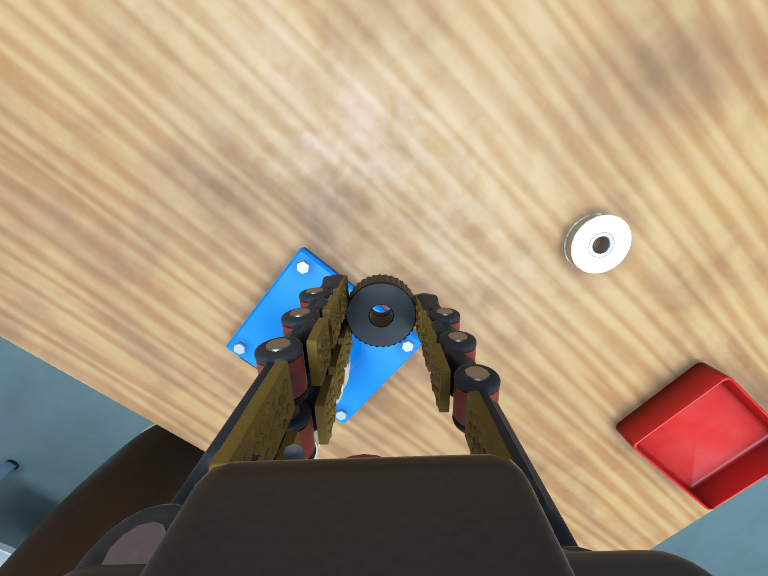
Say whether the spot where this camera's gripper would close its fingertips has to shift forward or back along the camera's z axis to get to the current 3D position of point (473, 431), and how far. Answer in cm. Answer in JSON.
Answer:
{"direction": "back", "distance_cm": 7.5}

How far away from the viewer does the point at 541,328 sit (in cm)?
37.2

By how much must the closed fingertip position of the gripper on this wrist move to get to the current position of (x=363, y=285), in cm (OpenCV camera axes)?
(-1.0, -2.1, 0.3)

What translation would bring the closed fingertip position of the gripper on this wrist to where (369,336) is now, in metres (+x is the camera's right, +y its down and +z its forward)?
(-0.007, 0.008, 0.012)

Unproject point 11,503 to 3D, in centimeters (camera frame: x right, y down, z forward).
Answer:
(-186.8, 108.1, 161.5)

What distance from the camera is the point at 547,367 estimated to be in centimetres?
38.9

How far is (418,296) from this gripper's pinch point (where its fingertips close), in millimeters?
27

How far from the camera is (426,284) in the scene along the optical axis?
0.354 meters

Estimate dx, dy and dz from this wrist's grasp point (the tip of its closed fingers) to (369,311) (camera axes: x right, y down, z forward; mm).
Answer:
(-7, -6, 7)

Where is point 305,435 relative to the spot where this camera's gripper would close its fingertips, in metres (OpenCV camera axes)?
(-0.026, 0.031, -0.059)

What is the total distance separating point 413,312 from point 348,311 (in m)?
0.035

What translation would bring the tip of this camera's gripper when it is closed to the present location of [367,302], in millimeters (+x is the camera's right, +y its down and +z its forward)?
(-8, -11, 5)

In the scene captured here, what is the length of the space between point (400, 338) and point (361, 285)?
0.122 feet

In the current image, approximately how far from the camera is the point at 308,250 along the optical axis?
1.102ft

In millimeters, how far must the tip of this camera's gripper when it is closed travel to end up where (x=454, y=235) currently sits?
199

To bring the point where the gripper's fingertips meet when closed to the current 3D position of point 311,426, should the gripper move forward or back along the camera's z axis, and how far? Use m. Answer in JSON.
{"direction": "back", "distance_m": 0.055}

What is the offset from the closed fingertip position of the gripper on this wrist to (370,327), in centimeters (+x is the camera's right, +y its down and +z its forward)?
(-0.6, 0.3, 1.0)

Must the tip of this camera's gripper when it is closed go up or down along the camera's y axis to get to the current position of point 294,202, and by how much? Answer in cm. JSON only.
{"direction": "up", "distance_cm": 10.6}

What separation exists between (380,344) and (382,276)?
38 millimetres

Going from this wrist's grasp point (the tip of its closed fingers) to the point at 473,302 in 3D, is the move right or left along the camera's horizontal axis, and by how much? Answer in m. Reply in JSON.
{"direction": "right", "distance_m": 0.102}
